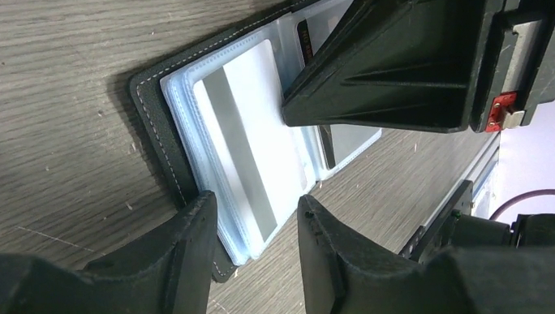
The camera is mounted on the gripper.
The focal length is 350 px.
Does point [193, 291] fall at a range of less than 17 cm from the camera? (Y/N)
Y
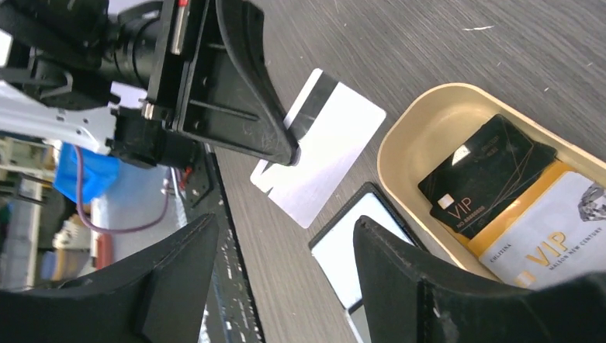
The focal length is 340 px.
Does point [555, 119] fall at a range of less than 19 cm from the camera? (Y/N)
N
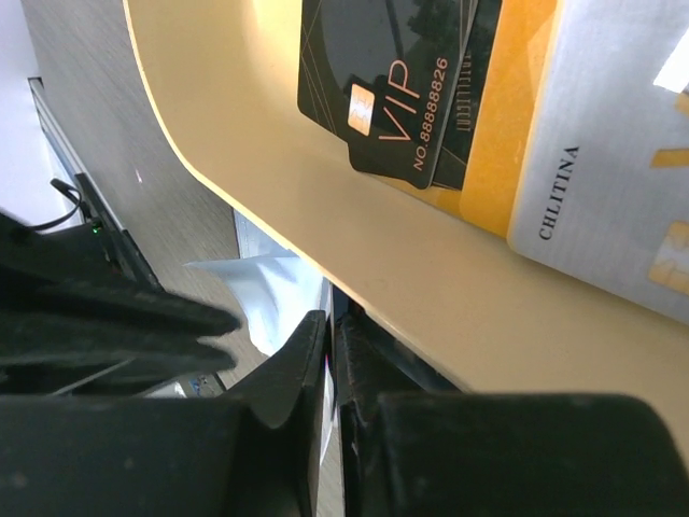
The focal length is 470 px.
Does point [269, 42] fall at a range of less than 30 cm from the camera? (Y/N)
Y
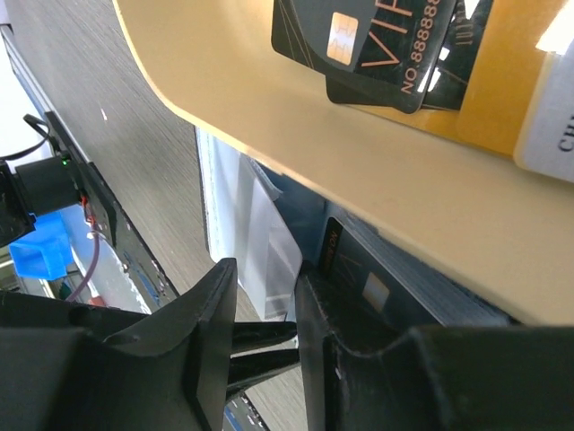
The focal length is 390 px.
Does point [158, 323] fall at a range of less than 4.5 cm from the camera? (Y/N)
N
